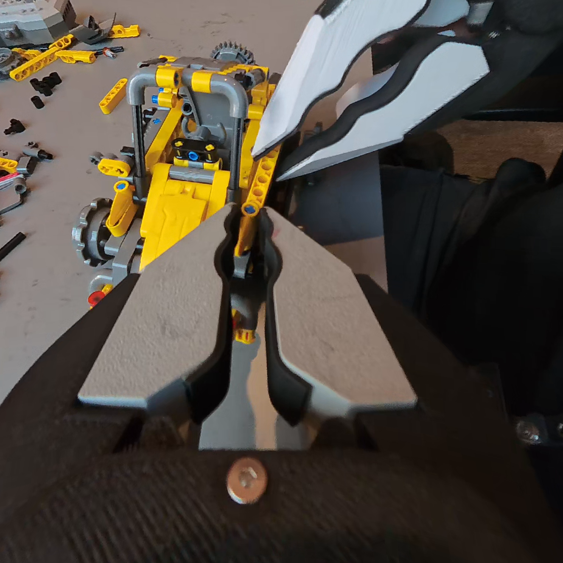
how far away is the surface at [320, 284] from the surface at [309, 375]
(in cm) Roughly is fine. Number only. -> 3
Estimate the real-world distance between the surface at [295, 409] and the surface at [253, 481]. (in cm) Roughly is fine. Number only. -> 2
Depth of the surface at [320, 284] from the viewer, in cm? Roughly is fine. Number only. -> 9
